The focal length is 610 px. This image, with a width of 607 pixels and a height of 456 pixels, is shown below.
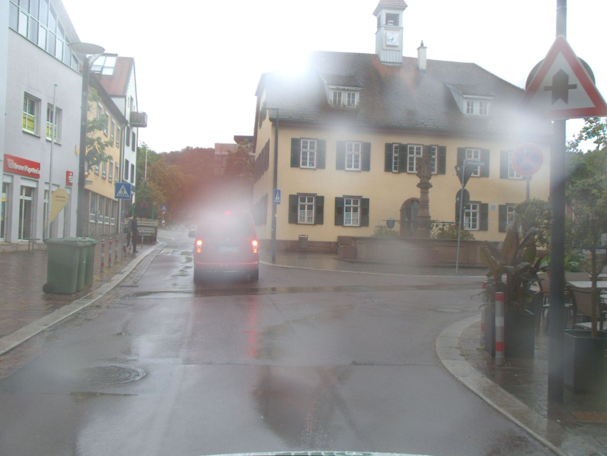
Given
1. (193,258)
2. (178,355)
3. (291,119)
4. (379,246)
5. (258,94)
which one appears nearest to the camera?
(178,355)

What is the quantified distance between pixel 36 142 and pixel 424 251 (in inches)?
680

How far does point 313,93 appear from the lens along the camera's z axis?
3720cm

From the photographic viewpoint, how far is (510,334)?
7147mm

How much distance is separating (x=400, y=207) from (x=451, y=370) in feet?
96.1

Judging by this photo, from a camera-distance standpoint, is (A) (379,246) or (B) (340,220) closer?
(A) (379,246)

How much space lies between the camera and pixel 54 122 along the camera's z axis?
25.3m

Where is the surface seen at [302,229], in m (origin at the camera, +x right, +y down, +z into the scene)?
(-0.03, 0.08, 34.84)

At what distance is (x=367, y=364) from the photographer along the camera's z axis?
7002 millimetres

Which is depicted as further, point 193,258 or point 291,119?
point 291,119

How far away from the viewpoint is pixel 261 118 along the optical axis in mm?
42496

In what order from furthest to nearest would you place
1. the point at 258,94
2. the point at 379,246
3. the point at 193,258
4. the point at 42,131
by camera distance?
the point at 258,94
the point at 42,131
the point at 379,246
the point at 193,258

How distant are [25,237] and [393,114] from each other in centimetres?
2115

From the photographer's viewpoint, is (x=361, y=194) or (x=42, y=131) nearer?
(x=42, y=131)

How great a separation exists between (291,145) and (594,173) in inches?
894

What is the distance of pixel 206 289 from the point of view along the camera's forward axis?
14632 mm

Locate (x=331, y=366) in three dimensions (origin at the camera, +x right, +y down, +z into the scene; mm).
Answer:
(313, 1463, 6845)

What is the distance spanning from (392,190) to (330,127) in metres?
5.06

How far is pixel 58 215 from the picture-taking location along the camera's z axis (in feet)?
90.2

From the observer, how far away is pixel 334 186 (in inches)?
1387

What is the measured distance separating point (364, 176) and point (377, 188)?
102cm

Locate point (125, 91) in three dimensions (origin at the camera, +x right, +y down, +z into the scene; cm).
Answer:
(-1679, -1226, 5731)

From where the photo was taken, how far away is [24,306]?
10.3 meters
